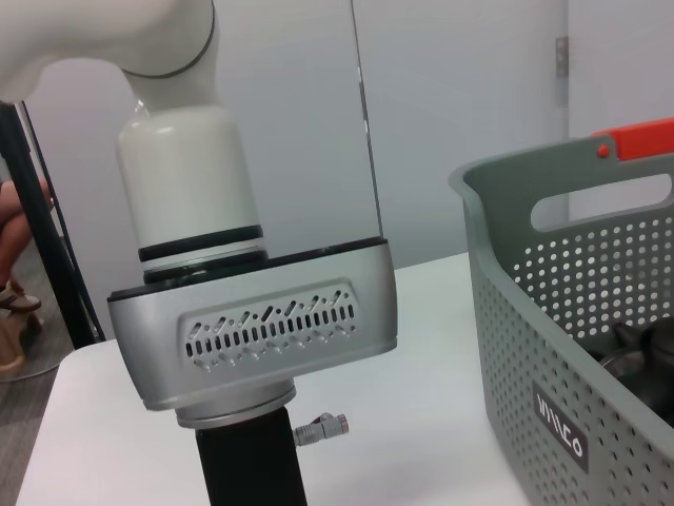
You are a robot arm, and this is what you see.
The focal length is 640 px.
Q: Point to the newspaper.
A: newspaper not visible
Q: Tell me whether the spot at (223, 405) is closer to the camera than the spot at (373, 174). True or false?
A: true
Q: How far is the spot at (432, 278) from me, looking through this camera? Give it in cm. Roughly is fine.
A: around 70 centimeters
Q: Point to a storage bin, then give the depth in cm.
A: (570, 348), 28 centimeters
